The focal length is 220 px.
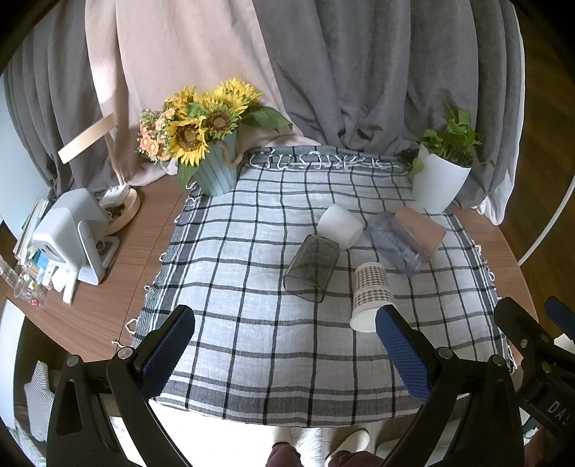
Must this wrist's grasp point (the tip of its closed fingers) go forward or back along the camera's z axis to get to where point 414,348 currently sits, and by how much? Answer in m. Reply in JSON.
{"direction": "back", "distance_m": 0.063}

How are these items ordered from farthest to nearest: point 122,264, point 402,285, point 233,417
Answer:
point 122,264, point 402,285, point 233,417

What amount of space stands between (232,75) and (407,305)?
2.008 ft

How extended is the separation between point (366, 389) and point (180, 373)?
0.890ft

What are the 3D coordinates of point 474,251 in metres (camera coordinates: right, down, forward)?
(0.436, 0.017, 0.369)

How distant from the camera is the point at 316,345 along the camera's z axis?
295 mm

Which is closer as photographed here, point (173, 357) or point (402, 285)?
point (173, 357)

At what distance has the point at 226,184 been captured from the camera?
51.7cm

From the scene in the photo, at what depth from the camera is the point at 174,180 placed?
0.604 meters

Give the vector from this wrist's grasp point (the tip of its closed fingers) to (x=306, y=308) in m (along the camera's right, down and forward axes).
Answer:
(0.034, 0.066, 0.204)

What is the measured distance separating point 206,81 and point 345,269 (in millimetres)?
546

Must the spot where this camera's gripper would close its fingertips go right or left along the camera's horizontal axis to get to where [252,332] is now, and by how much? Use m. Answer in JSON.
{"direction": "left", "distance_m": 0.049}

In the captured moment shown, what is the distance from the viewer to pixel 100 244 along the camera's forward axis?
17.09 inches

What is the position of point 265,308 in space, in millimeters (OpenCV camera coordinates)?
(-31, 102, 337)

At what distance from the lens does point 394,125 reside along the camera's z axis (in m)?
0.450

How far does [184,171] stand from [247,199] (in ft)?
0.563

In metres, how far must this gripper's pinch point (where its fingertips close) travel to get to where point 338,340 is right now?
0.214

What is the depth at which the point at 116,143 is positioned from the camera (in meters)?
0.489

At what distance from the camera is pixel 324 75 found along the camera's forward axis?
385 mm

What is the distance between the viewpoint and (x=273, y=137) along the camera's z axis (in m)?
0.572

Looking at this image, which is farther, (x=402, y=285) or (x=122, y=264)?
(x=122, y=264)

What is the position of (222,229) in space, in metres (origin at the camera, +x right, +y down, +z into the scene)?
(-0.131, -0.030, 0.449)

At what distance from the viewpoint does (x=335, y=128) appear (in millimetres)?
512

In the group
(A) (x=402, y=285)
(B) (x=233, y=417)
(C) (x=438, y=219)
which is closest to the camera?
(B) (x=233, y=417)

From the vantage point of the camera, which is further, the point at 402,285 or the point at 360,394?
the point at 402,285

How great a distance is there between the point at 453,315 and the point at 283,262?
335 millimetres

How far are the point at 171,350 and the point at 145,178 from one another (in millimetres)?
717
